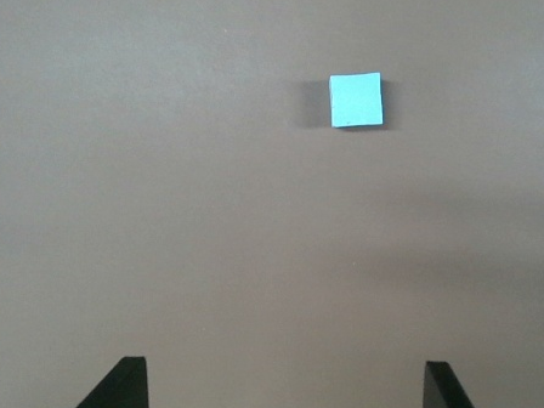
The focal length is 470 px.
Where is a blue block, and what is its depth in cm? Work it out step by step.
Location: (356, 95)
Endpoints: (354, 75), (357, 125)
Size in the image = √((357 − 354)² + (125 − 75)²) = 50 px
Actual size ≈ 5.7 cm
Distance from the camera = focal length × actual size / size in the image = 470 × 5.7 / 50 = 53.6 cm
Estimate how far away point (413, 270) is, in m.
0.65
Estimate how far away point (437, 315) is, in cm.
65.9
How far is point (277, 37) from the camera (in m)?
0.60
